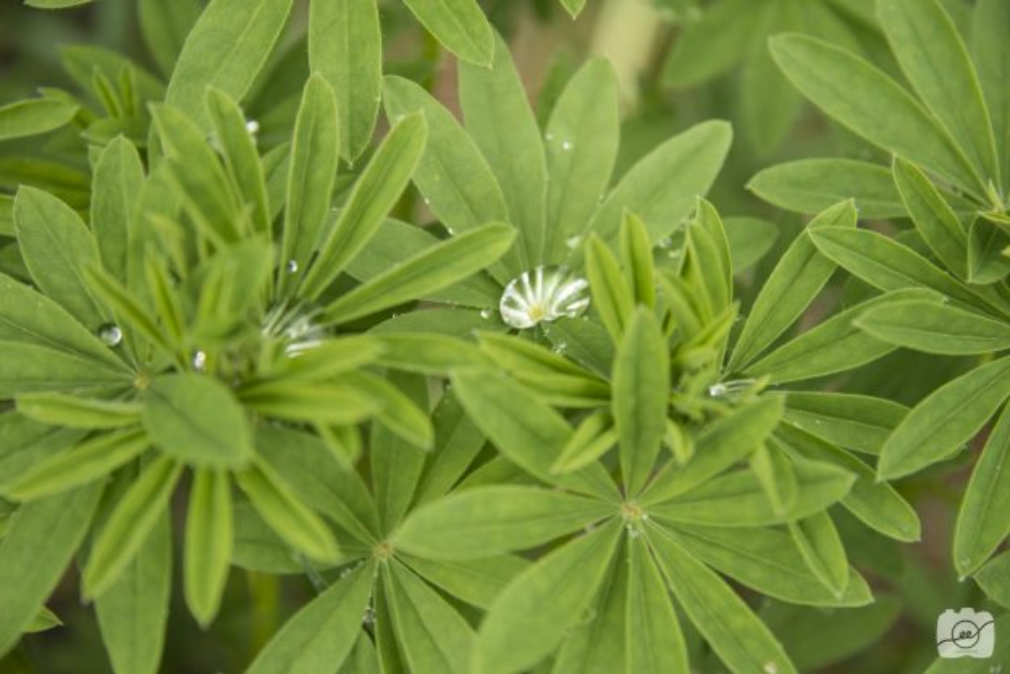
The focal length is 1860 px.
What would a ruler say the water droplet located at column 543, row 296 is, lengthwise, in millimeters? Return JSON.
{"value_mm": 14}
